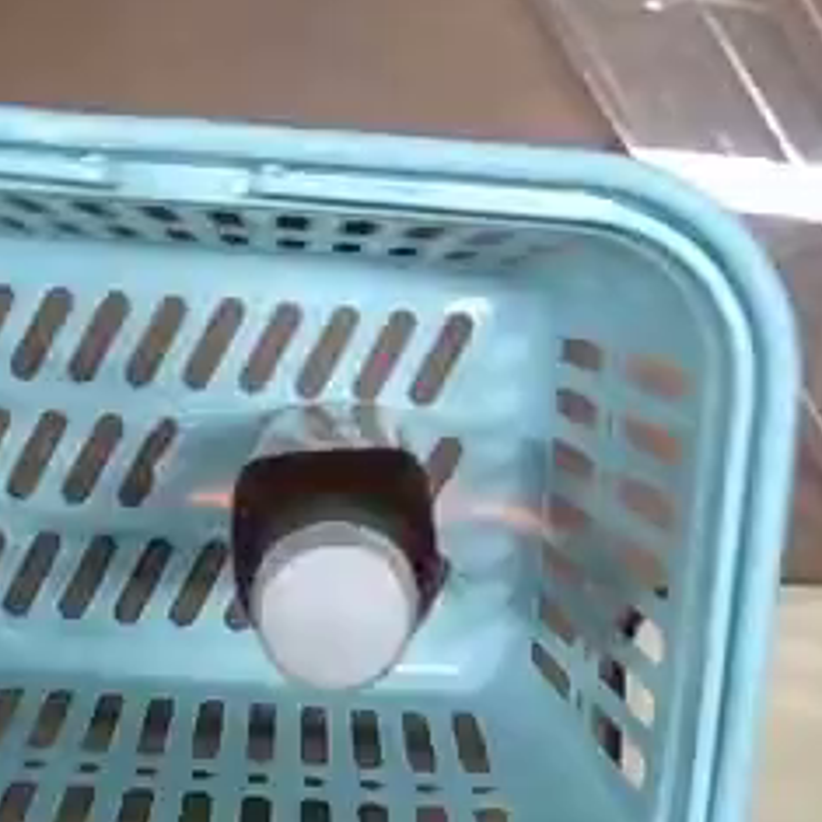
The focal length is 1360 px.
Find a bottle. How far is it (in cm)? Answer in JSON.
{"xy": [341, 561], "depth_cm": 32.6}
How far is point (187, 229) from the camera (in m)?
0.45
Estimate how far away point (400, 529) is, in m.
0.37
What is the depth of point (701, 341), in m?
0.36
